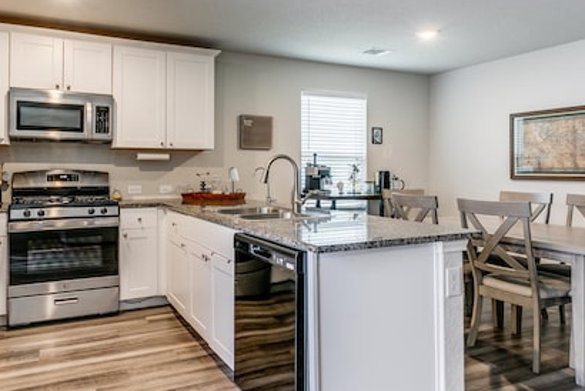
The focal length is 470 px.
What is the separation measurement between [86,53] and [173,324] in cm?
236

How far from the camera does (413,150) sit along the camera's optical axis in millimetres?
6125

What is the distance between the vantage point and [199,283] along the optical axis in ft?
10.1

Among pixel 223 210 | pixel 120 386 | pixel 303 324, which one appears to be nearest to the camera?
pixel 303 324

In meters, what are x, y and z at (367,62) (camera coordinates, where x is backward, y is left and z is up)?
(-5.32, -0.85, 1.54)

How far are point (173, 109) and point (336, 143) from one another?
2.11m

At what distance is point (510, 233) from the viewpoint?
3.12 metres

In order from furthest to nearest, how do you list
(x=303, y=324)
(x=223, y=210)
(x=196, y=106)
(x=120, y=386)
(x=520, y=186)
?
(x=520, y=186)
(x=196, y=106)
(x=223, y=210)
(x=120, y=386)
(x=303, y=324)

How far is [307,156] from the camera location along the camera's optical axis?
5.39 m

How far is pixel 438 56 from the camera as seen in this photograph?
5073 millimetres

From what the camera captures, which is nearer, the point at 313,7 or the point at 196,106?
the point at 313,7

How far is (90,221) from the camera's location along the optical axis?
142 inches

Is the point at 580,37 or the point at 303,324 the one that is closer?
the point at 303,324

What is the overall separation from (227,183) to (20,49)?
224 cm

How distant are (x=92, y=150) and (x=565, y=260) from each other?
12.4 ft

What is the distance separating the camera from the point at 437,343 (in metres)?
2.14

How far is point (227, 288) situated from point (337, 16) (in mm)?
2354

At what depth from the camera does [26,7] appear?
3.38 meters

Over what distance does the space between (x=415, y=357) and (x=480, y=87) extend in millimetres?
4259

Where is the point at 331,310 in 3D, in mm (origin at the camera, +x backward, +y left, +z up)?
(-1888, -151, -449)

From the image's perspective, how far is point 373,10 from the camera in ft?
11.7

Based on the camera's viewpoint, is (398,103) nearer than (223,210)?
No

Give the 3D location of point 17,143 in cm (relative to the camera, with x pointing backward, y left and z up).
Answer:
(-385, 235, 45)
